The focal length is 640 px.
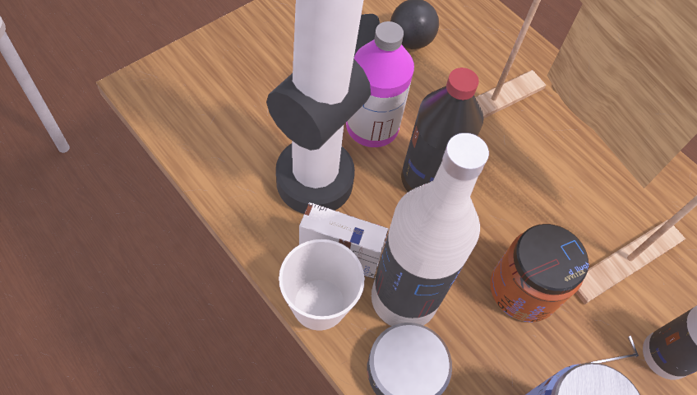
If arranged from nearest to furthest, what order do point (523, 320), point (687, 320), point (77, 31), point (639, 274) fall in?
1. point (687, 320)
2. point (523, 320)
3. point (639, 274)
4. point (77, 31)

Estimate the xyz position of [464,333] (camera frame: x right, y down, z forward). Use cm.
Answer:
(12.8, 14.9, 70.5)

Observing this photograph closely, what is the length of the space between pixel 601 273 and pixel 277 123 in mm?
408

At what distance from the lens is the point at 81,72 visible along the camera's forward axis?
181.2 cm

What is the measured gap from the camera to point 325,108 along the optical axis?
60.0cm

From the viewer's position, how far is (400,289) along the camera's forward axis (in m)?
0.612

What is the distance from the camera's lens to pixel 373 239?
67.2 centimetres

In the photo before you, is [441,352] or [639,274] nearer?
[441,352]

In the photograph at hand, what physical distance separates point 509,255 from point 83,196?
1.275m

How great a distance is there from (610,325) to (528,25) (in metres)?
0.350

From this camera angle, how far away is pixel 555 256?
65.1 cm

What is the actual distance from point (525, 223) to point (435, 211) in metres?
0.305

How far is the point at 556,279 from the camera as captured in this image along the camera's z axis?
63.9 centimetres

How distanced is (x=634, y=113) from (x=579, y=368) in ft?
0.903

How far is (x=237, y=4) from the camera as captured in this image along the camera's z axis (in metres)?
1.980

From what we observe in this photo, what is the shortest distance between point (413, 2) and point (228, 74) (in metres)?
0.263

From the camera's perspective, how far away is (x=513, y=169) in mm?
814

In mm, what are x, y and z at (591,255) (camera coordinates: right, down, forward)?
(289, 69, 763)

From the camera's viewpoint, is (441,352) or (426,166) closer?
(441,352)

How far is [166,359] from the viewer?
1446mm

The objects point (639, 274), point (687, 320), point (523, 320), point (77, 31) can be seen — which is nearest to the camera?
point (687, 320)

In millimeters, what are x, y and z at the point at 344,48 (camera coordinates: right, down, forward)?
(-3, -125, 538)
